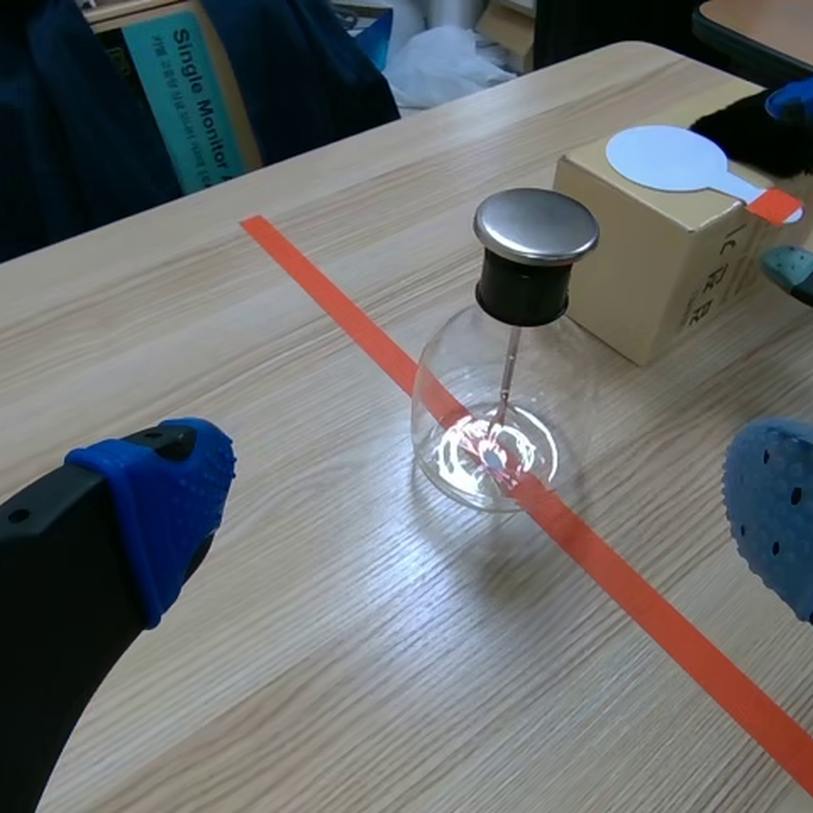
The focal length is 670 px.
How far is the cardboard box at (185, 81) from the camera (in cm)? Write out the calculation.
Real size ≈ 7.9 cm
Edge pixels: (146, 104), (227, 59)
Size in the image = sqrt((227 - 146)^2 + (104 - 59)^2) = 93 px
Distance from the camera = focal length * real size / size in the image = 670 * 7.9 / 93 = 56.9 cm
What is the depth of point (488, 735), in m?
0.283
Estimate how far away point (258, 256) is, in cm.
49.5
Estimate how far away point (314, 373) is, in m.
0.418
